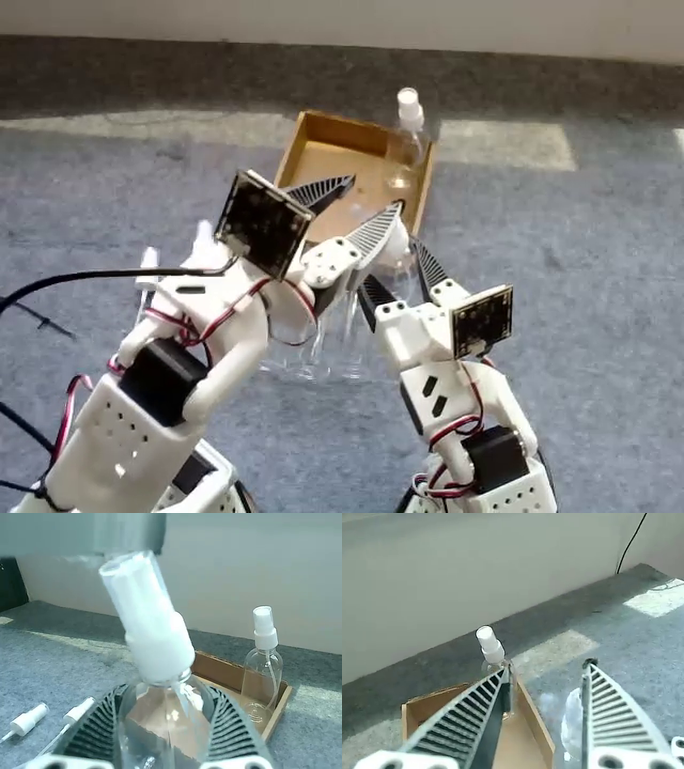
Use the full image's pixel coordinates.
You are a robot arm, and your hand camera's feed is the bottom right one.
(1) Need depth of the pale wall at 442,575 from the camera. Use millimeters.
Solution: Roughly 475 millimeters.
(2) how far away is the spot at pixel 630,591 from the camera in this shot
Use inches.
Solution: 21.2 inches, roughly.
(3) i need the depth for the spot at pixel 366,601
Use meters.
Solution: Looks like 0.428 meters.
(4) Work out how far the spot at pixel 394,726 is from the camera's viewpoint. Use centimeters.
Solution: Estimated at 36.9 centimeters.
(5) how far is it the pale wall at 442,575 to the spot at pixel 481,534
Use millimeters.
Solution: 94 millimeters or so.
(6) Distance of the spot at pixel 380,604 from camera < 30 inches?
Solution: Yes
